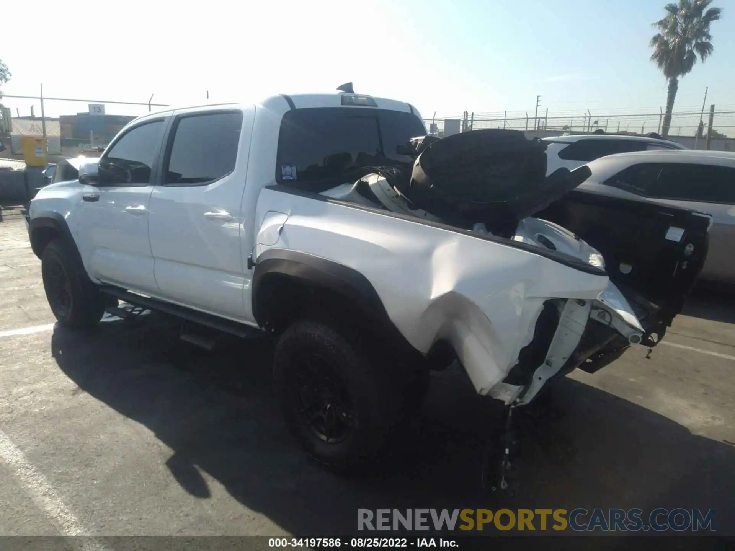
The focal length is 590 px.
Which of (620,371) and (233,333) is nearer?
(233,333)

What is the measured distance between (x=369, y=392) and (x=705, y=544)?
176 centimetres

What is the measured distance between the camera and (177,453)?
3.60 meters

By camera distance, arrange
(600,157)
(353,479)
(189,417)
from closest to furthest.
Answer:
(353,479)
(189,417)
(600,157)

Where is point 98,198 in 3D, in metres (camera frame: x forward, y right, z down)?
(4.93, -2.23, -0.64)

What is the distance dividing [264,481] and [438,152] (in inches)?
81.3

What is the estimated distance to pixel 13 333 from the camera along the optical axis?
225 inches

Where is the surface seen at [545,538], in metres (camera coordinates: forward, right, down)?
(2.91, 0.87, 1.29)

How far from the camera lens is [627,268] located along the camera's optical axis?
3.51 meters

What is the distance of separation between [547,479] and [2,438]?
11.0 feet

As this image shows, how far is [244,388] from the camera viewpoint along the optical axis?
456cm

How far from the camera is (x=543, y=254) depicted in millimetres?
2387

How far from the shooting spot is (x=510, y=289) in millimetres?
2402

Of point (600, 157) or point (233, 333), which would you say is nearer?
point (233, 333)

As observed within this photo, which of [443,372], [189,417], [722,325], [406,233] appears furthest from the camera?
[722,325]

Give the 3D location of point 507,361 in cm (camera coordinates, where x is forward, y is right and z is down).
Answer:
(244, 58, 35)

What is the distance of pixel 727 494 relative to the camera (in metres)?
3.20

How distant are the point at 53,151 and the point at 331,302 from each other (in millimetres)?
22777

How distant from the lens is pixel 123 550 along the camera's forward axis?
277cm

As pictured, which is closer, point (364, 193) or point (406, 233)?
point (406, 233)

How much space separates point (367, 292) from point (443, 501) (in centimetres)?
122

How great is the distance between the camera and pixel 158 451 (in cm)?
362

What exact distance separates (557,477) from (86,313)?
434 cm
